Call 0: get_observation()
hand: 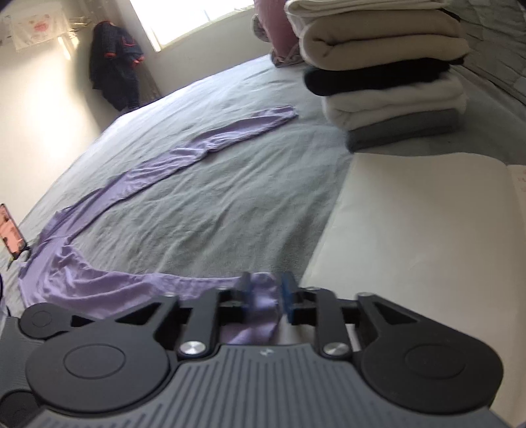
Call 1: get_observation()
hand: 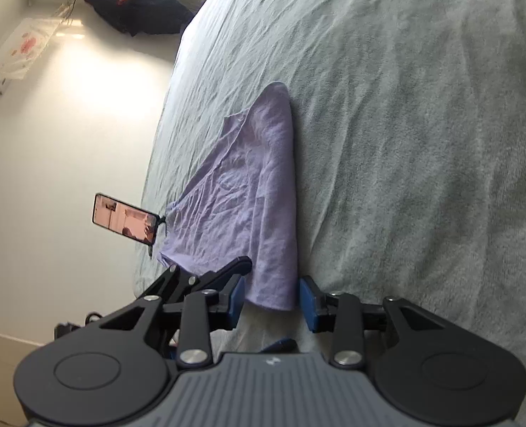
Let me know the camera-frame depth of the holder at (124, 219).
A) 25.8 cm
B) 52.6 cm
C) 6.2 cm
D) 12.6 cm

B)

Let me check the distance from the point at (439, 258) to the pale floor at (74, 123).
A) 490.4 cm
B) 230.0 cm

B)

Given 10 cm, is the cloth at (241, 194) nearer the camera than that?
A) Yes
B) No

B)

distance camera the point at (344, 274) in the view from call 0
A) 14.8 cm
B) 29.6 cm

A)

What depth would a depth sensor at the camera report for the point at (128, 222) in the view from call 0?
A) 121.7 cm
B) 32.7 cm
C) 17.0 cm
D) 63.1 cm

B)

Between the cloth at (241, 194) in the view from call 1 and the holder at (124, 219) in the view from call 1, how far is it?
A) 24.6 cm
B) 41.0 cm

B)

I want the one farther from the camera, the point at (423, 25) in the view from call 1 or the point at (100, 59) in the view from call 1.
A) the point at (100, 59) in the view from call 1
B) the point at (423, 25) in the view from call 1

A)

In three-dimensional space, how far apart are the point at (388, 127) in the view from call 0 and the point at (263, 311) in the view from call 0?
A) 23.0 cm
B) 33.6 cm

A)

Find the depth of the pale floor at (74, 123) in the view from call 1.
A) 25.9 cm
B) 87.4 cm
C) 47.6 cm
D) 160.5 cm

D)

